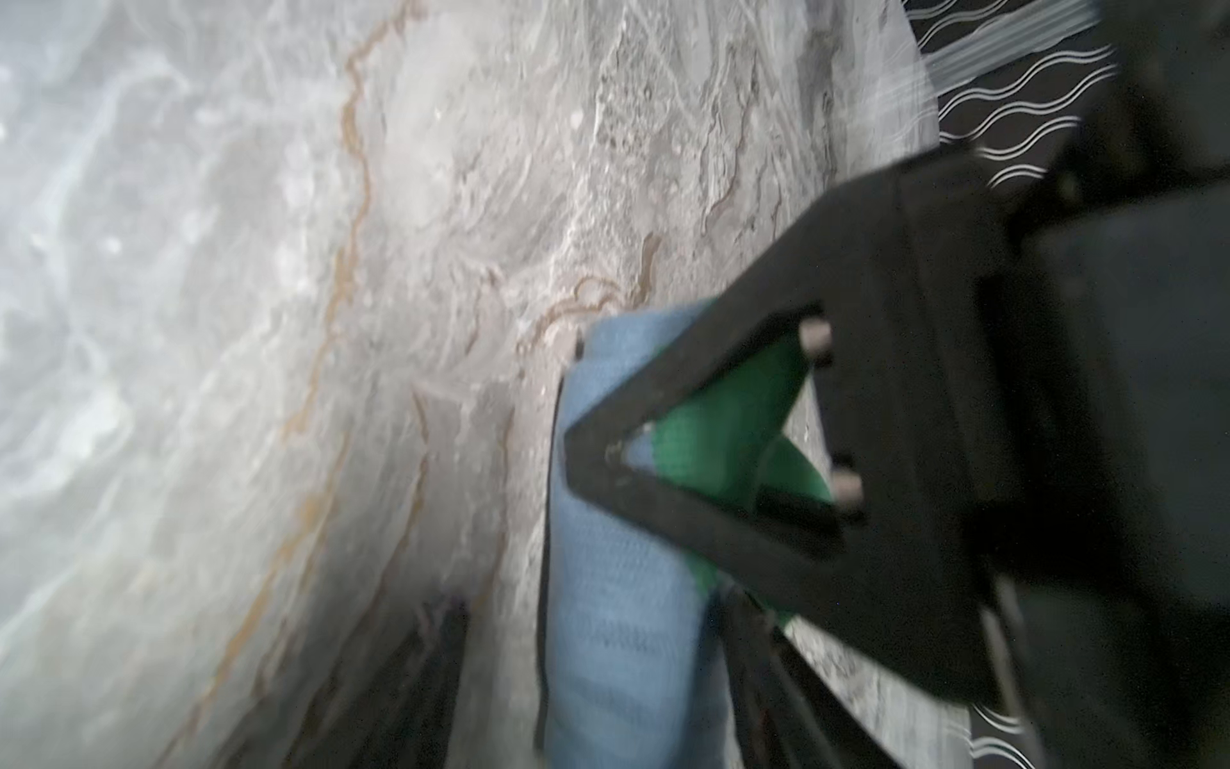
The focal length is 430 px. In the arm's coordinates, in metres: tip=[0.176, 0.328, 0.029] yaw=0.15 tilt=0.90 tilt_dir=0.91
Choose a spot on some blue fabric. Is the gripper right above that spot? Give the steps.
Blue fabric: pixel (638, 703)
Going straight down, the gripper lands at: (588, 621)
Gap right in the image ≈ 0.006 m
Gap up in the image ≈ -0.014 m
Image right, in the arm's axes = (cos(yaw), sin(yaw)) = (cos(0.15), sin(0.15)) = (0.989, 0.149)
Image up, in the arm's axes = (-sin(yaw), cos(yaw)) = (-0.149, 0.989)
Move = gap right × image right + gap up × image up = 0.006 × (0.989, 0.149) + (-0.014) × (-0.149, 0.989) = (0.008, -0.013) m
Goal = tip + move = (0.176, 0.328) + (0.008, -0.013) = (0.184, 0.315) m
Distance to move = √(0.008² + (-0.013)²) = 0.015 m
Lined up (within 0.02 m)? 0.015 < 0.02, so yes
